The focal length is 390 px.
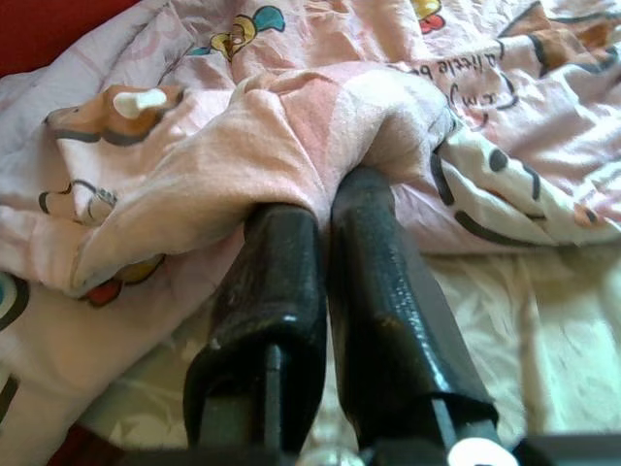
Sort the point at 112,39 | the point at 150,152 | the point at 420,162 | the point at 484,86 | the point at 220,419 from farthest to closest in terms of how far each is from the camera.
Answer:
1. the point at 112,39
2. the point at 484,86
3. the point at 150,152
4. the point at 420,162
5. the point at 220,419

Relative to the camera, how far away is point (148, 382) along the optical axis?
32.8 cm

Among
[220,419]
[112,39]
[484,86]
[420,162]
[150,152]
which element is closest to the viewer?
[220,419]

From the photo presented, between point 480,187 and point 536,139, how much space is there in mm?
90

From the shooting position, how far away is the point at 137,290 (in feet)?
1.073

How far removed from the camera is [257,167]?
0.076 meters

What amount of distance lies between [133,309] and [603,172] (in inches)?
17.44

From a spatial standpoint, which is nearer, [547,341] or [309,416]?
[309,416]

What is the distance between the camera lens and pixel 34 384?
30.7 centimetres

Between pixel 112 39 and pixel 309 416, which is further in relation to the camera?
pixel 112 39

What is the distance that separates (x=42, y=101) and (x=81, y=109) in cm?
10.3

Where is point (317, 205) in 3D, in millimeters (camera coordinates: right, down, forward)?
(2, -5, 72)

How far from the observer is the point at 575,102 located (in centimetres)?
39.4

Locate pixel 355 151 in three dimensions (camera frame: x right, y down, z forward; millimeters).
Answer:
(11, -17, 84)

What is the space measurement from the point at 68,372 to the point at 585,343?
0.421 m

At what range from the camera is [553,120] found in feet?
1.248

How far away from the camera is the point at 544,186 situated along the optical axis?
1.062 feet

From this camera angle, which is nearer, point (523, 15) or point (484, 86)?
point (484, 86)

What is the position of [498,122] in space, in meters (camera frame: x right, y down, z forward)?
(0.188, -0.107, 0.378)

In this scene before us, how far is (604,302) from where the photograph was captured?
0.334m

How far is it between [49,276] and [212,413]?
30.8 centimetres

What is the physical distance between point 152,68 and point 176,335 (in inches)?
13.61

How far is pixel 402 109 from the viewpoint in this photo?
0.093 meters
